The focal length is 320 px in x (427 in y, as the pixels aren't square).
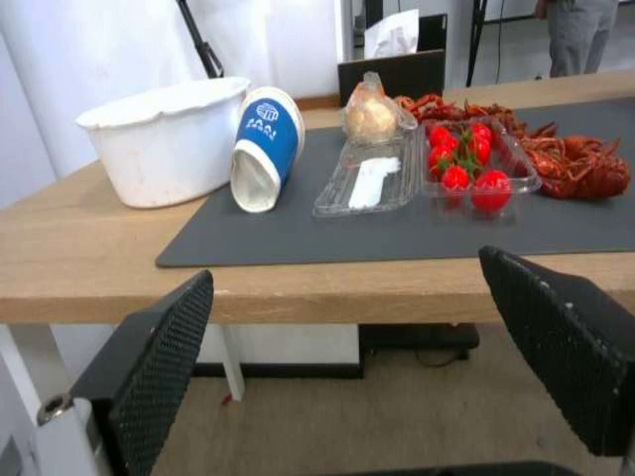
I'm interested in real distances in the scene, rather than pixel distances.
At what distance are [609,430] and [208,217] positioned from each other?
380 millimetres

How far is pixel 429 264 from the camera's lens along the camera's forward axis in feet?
0.855

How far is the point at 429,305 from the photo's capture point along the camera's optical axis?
9.42 inches

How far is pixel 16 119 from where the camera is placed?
2.836ft

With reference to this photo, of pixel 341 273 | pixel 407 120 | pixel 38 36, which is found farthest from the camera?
pixel 38 36

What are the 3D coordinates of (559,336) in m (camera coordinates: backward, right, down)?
(-0.083, 0.063, 0.019)

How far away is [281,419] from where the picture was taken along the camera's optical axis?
104.7 centimetres

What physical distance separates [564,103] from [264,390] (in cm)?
102.5

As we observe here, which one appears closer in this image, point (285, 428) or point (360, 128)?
point (360, 128)

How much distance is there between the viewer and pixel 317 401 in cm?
108.2

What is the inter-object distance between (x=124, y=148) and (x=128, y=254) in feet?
0.349

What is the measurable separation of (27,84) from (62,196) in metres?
0.663

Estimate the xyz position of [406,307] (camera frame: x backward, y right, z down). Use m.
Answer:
(-0.244, 0.068, 0.038)

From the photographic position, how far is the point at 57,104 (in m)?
0.968

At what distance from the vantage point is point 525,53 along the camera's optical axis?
2286 millimetres

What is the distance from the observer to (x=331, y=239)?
31.0 centimetres

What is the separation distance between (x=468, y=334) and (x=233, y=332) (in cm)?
84.2

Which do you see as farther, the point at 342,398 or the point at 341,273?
the point at 342,398

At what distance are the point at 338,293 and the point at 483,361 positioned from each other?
1.077 m

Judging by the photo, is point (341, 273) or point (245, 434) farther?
point (245, 434)

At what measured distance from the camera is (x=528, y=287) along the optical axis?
95 mm

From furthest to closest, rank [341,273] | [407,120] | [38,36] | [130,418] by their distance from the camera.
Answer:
[38,36] → [407,120] → [341,273] → [130,418]

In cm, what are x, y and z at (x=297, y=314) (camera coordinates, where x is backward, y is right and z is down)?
(-26.5, -1.5, 4.5)
